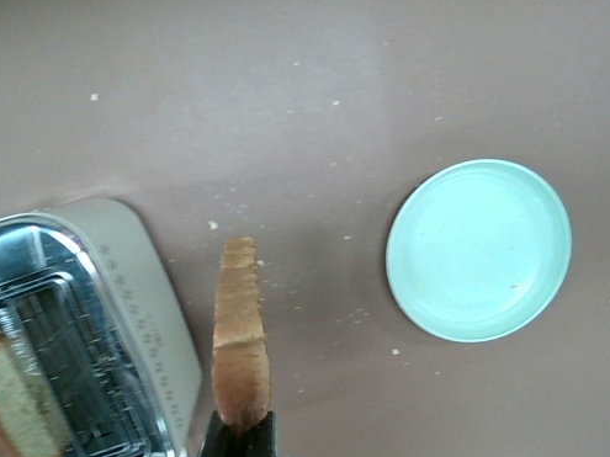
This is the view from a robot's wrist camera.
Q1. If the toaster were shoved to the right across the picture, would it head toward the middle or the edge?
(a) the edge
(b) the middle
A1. b

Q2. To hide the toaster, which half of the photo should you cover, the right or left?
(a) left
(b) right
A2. a

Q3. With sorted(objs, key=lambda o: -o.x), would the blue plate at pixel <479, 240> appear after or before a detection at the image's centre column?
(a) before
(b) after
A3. a

